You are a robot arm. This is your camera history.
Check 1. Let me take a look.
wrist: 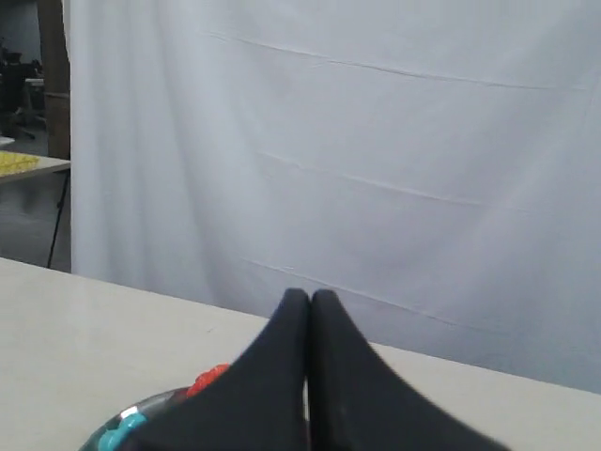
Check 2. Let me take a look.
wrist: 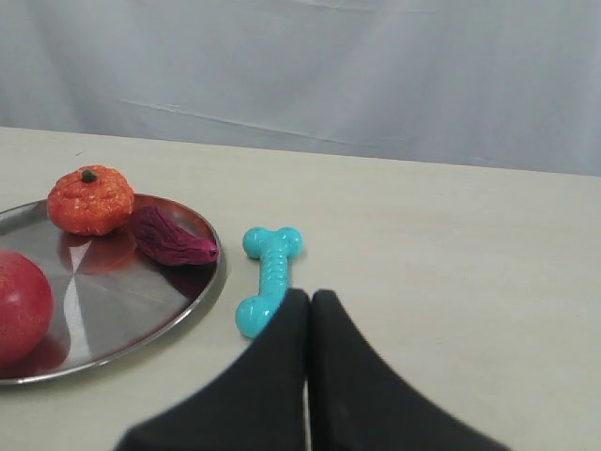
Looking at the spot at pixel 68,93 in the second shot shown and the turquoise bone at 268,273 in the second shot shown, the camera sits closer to the turquoise bone at 268,273 in the second shot shown.
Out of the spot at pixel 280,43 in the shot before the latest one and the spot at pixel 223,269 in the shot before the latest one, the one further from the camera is the spot at pixel 223,269 in the shot before the latest one.
